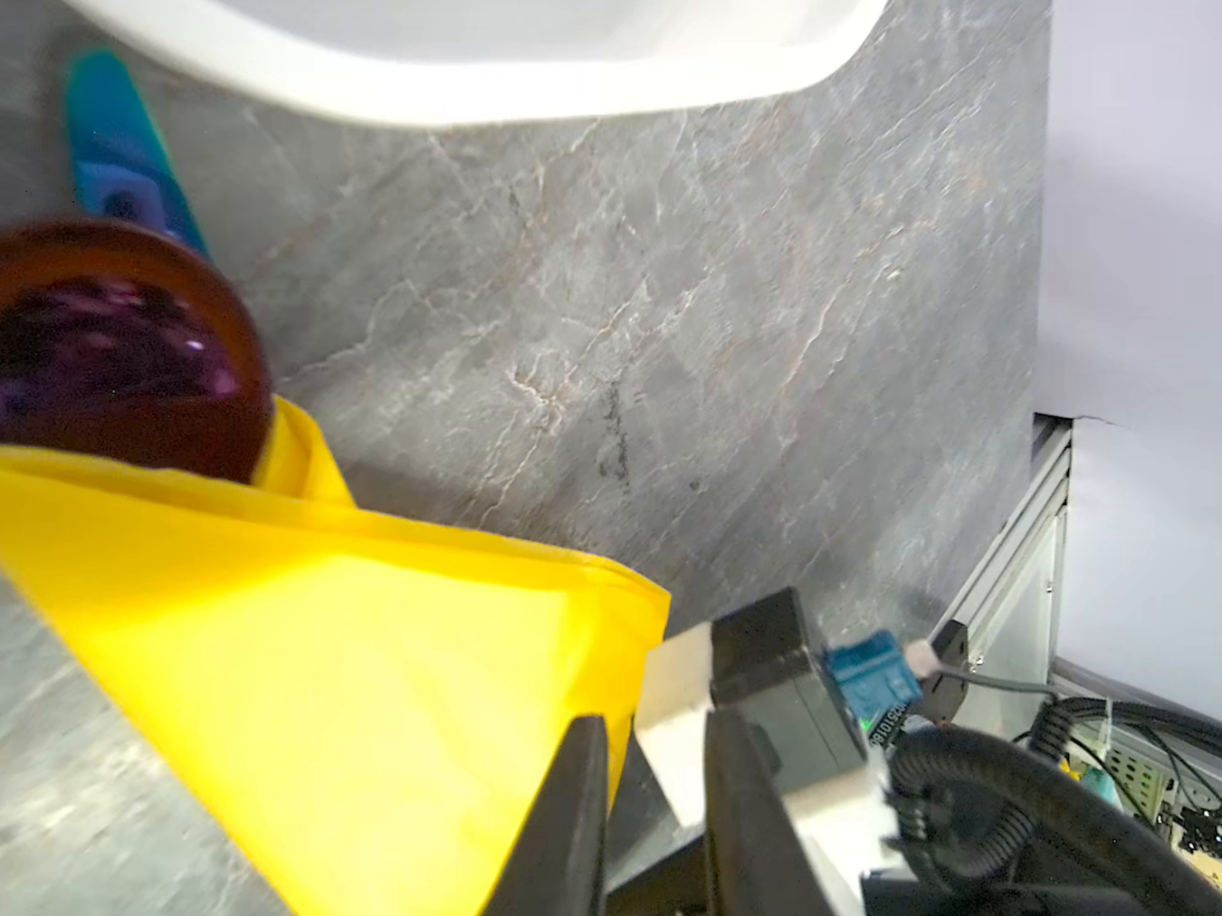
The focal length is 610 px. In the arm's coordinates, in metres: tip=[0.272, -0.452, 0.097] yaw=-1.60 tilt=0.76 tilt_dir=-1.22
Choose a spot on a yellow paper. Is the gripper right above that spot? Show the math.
Yellow paper: pixel (353, 666)
Spot straight below the gripper: (446, 589)
Gap right in the picture ≈ -0.022 m
Gap up in the picture ≈ -0.011 m
Picture right, in the arm's axes = (cos(yaw), sin(yaw)) = (cos(-1.60), sin(-1.60)) = (-0.029, -1.000)
Picture up, in the arm's axes = (-sin(yaw), cos(yaw)) = (1.000, -0.029)
Move = gap right × picture right + gap up × picture up = -0.022 × (-0.029, -1.000) + (-0.011) × (1.000, -0.029) = (-0.010, 0.022) m
New position = tip + move = (0.272, -0.452) + (-0.010, 0.022) = (0.262, -0.430) m
Distance to move = √((-0.010)² + 0.022²) = 0.024 m
Lined up (within 0.02 m)? 0.024 ≥ 0.02, so no
